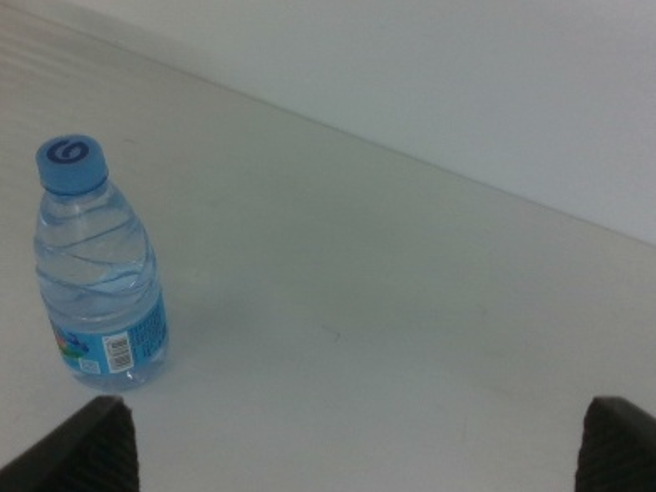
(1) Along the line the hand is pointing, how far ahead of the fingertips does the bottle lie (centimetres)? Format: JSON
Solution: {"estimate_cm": 26.6}
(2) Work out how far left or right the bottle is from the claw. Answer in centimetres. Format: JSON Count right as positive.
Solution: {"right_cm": -12.3}
